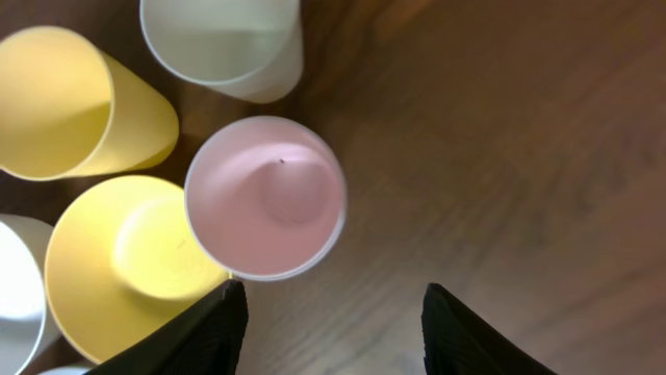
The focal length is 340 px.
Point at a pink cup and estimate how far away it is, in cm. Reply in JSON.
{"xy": [264, 198], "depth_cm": 23.7}
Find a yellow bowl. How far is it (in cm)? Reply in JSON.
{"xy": [131, 255], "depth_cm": 24.8}
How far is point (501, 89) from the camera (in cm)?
22.8
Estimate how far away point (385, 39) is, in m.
0.23
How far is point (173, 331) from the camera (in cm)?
7.0
